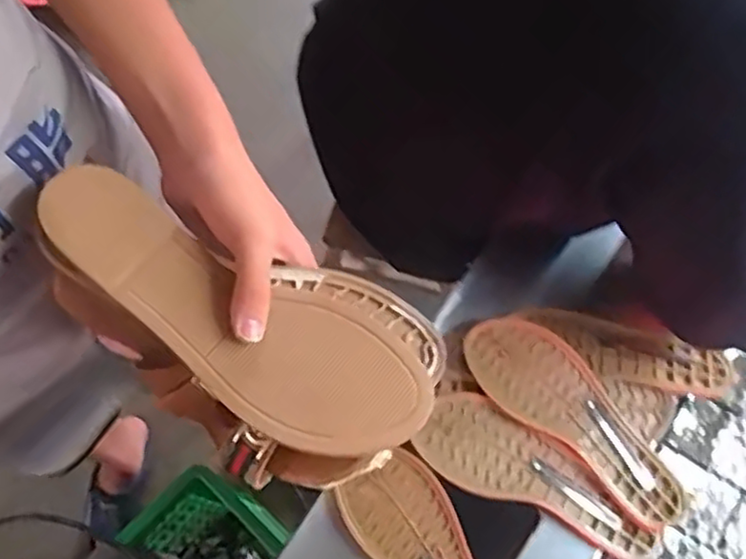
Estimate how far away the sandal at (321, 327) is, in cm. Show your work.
Edge pixels: (79, 165), (351, 460)
Physical span ≈ 25.4 cm
Span in pixels = √((351 - 79)² + (460 - 165)²) = 401 px
Focal length ≈ 670 px
Distance = focal length × physical span / span in pixels = 670 × 25.4 / 401 = 42.4 cm
